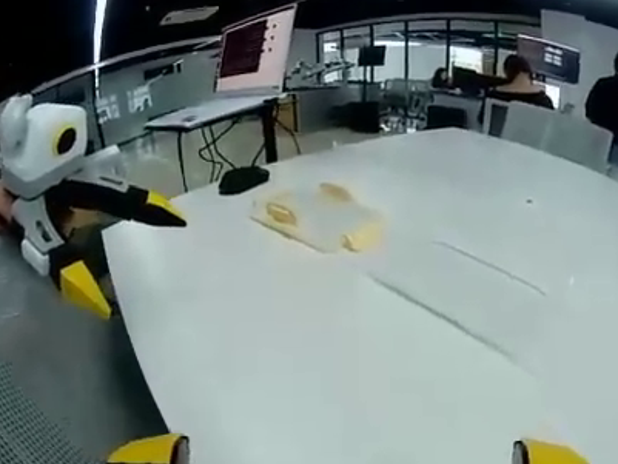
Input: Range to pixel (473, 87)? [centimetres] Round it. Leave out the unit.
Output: 397
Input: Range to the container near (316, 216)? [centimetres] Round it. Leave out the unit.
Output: 45
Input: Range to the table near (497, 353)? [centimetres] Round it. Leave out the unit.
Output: 21
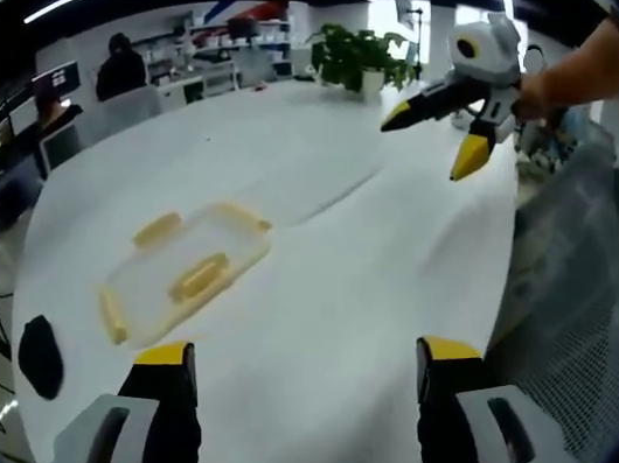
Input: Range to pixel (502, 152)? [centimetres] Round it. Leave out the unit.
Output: 49
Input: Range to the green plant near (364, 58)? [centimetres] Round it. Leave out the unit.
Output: 64
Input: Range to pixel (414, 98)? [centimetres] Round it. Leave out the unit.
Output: 25
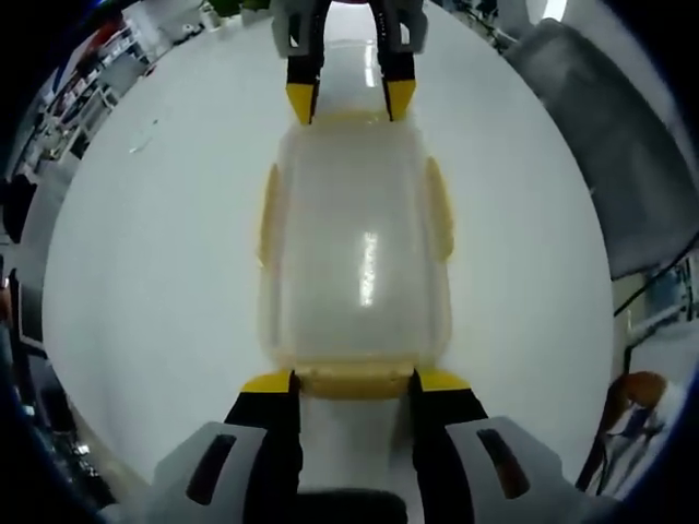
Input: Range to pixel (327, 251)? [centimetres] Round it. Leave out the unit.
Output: 14
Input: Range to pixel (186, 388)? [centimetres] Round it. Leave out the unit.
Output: 12
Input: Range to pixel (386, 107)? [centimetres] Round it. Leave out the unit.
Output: 17
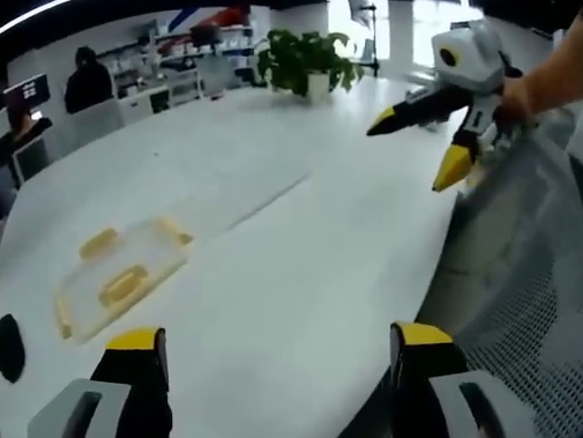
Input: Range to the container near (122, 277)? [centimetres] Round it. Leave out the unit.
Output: 19
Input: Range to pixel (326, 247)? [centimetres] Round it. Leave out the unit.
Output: 26
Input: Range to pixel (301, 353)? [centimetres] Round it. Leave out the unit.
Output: 17
